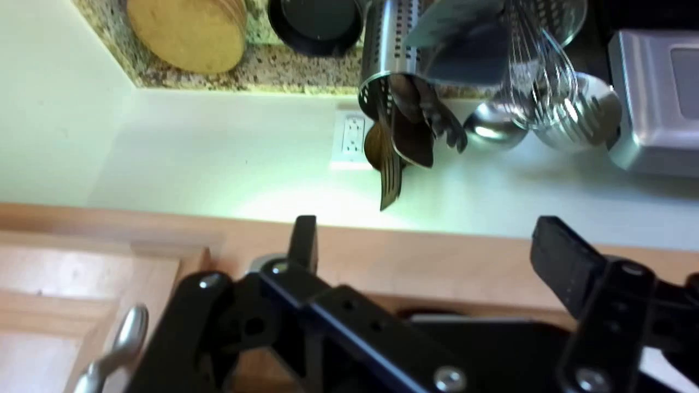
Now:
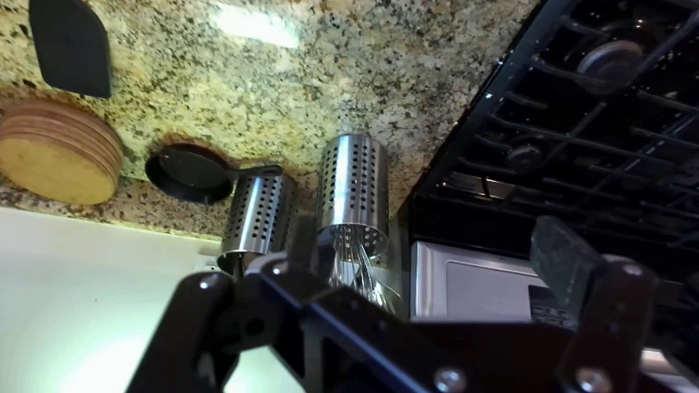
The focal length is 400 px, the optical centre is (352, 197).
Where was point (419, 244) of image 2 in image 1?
[622, 34]
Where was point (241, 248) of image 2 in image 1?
[383, 69]
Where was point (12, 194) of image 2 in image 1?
[158, 73]
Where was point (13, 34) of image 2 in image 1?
out of view
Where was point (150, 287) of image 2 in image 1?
[295, 145]
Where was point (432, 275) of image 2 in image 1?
[650, 67]
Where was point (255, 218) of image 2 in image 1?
[395, 37]
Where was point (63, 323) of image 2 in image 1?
[221, 182]
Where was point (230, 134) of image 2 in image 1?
out of view
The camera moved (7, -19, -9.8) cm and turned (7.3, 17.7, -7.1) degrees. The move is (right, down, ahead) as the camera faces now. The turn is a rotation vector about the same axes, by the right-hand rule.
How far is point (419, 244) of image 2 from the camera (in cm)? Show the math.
Match in image 1: (622, 34)
Lens distortion: small
Without the rotation = (622, 34) rotated by (-7.3, -17.7, 7.1) degrees = (475, 130)
Shift in y = 130 - 244 = -114 px
Pixels from centre = 130 - 197 = -67 px
Depth = (focal length · move down - pixels from centre · move ahead) / shift = (400 · (-19) - (-67) · (-9.8)) / (-114) = (-7600 - 656.6) / (-114) = -8256.6 / (-114) = 72.4 cm
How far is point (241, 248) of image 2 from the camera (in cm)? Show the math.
Match in image 1: (383, 69)
Lens distortion: small
Without the rotation = (383, 69) rotated by (-7.3, -17.7, 7.1) degrees = (271, 119)
Shift in y = 119 - 248 = -129 px
Pixels from centre = 119 - 197 = -78 px
Depth = (focal length · move down - pixels from centre · move ahead) / shift = (400 · (-19) - (-78) · (-9.8)) / (-129) = (-7600 - 764.4) / (-129) = -8364.4 / (-129) = 64.8 cm
